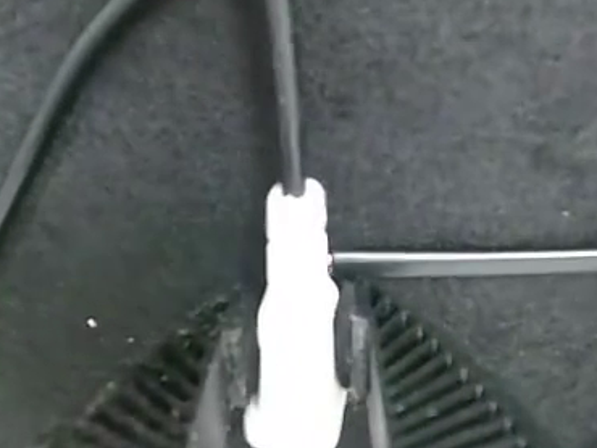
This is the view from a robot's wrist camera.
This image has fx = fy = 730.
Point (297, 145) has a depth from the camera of 4 inches.
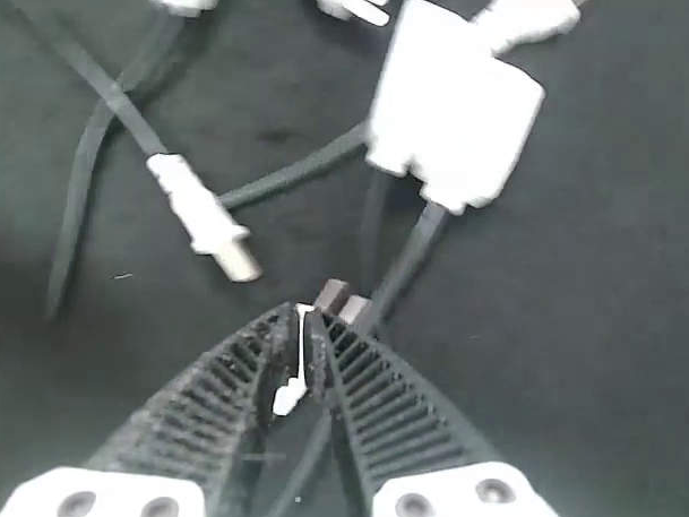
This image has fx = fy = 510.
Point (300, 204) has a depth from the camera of 8 inches.
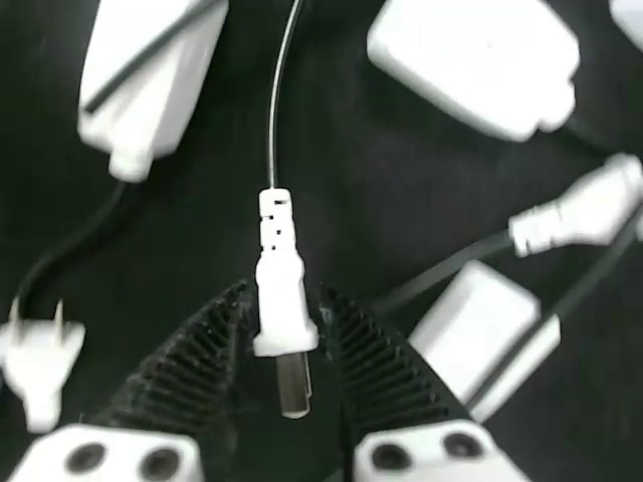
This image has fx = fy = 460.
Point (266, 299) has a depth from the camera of 5 inches.
